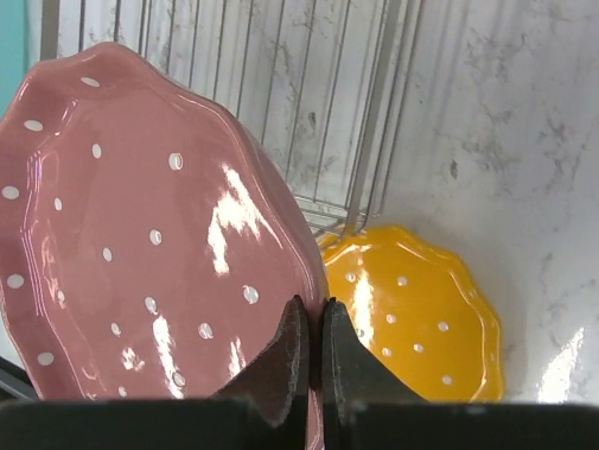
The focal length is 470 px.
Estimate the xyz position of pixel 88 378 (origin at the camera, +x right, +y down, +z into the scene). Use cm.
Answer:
(-10.9, 7.9, 24.1)

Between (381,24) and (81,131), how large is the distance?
0.254 m

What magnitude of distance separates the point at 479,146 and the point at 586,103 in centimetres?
7.2

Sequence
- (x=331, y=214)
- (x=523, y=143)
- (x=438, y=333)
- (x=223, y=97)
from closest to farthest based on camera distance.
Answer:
1. (x=523, y=143)
2. (x=438, y=333)
3. (x=331, y=214)
4. (x=223, y=97)

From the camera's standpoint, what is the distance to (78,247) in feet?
0.733

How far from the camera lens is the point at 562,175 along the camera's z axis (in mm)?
305

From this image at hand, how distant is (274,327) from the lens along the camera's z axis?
6.44 inches

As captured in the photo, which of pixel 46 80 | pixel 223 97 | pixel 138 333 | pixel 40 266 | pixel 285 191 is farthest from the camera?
pixel 223 97

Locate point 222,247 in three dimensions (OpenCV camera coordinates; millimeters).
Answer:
(-28, 8, 171)

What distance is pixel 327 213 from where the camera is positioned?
0.399 metres

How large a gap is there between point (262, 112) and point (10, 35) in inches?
15.69

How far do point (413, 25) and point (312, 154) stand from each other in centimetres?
12.8

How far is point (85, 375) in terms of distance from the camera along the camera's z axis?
241 mm

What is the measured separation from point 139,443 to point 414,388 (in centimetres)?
35.8

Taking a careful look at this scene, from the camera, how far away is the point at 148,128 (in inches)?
7.05

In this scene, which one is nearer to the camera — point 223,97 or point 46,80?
point 46,80

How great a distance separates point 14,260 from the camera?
0.238 m

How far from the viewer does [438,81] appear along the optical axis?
13.57 inches

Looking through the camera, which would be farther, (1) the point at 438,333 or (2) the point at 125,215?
(1) the point at 438,333

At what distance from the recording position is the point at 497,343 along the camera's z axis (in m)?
0.312

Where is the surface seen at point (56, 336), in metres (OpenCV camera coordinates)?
(-0.126, 0.058, 0.244)

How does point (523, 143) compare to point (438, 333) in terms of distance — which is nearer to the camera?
point (523, 143)
